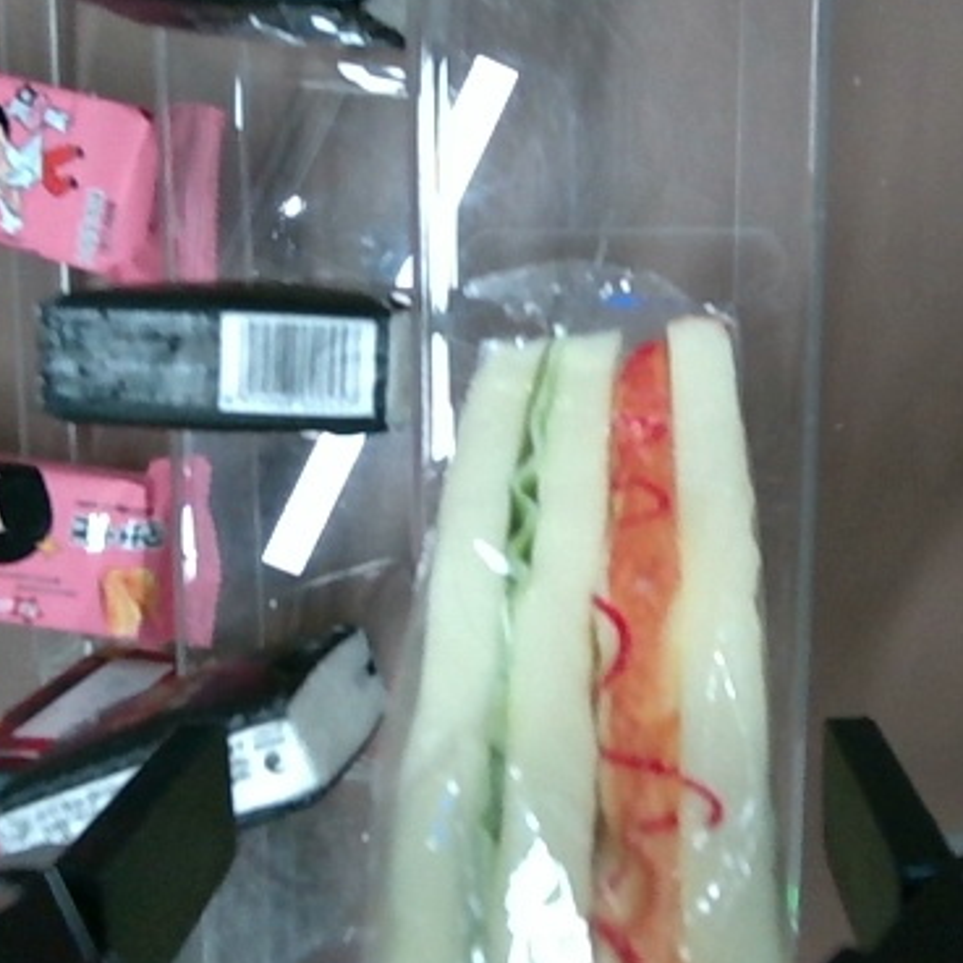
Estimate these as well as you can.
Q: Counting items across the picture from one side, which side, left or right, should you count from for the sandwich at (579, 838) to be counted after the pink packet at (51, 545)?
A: left
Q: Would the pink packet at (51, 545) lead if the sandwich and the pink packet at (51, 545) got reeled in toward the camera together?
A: no
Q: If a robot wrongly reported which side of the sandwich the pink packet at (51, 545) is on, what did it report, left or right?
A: right
